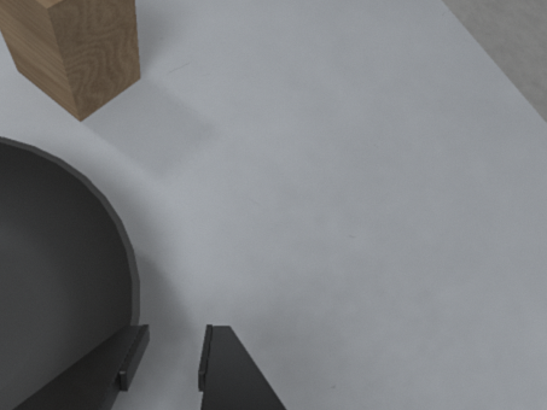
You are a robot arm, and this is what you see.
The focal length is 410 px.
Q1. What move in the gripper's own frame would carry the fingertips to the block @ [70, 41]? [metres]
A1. The arm brings its fingertips to the block @ [70, 41] by translating the gripper 0.060m left, 0.110m up and 0.080m forward.

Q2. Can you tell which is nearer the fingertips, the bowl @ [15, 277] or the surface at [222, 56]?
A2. Checking the bowl @ [15, 277] against the surface at [222, 56], the one nearer my gripper is the bowl @ [15, 277].

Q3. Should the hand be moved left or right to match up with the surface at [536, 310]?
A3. In this image, the surface at [536, 310] sits on the gripper's right.

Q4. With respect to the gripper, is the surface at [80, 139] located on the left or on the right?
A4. To reach the surface at [80, 139], the hand has to go left.

